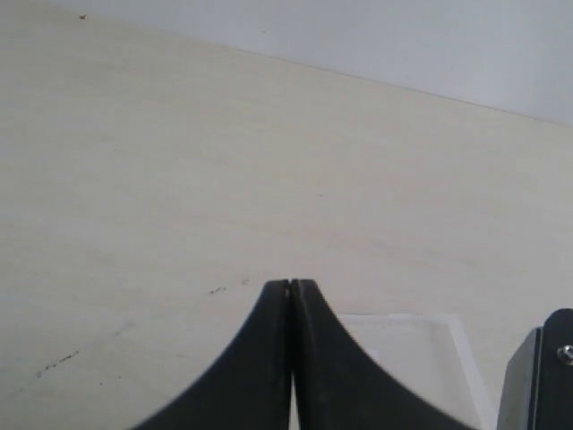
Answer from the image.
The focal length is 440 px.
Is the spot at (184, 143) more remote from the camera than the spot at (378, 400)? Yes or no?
yes
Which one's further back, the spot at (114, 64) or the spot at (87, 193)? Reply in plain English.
Comparing how far the spot at (114, 64) and the spot at (87, 193) are from the camera, the farther is the spot at (114, 64).
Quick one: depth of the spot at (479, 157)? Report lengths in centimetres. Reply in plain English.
In this image, the depth of the spot at (479, 157) is roughly 55.4 cm.
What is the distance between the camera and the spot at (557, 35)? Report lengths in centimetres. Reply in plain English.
Seen from the camera, the spot at (557, 35) lies at a depth of 54.5 cm.
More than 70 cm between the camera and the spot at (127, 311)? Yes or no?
no
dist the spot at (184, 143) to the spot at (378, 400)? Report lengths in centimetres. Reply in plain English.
The segment joining the spot at (184, 143) and the spot at (378, 400) has a length of 42.8 cm.
